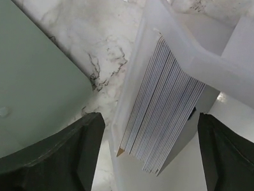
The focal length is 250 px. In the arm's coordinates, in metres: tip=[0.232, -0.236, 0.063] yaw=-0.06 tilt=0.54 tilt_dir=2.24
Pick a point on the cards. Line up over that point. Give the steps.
Cards: at (160, 107)
Going straight down, the gripper lands at: (149, 119)
Offset right in the image ≈ 0.009 m
Offset up in the image ≈ 0.015 m
Image right, in the arm's axes = (cos(yaw), sin(yaw)) = (cos(-0.06), sin(-0.06)) = (0.998, -0.060)
Image up, in the arm's axes = (-sin(yaw), cos(yaw)) = (0.060, 0.998)
Move = offset right × image right + offset up × image up = 0.009 × (0.998, -0.060) + 0.015 × (0.060, 0.998) = (0.010, 0.014) m
New position = tip + move = (0.232, -0.236) + (0.010, 0.014) = (0.242, -0.222) m
Length of the move = √(0.010² + 0.014²) = 0.017 m
Already lined up (within 0.02 m)? 0.017 < 0.02, so yes
